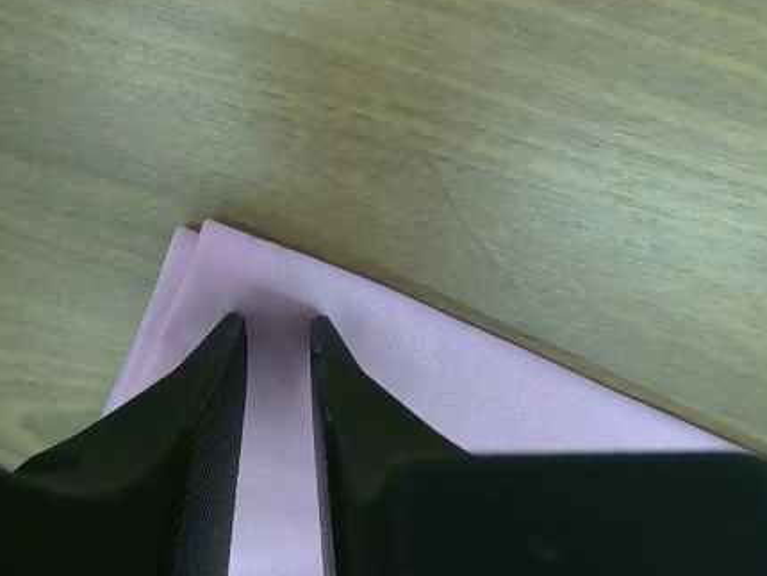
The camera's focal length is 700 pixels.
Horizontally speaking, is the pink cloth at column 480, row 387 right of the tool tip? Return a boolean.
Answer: true
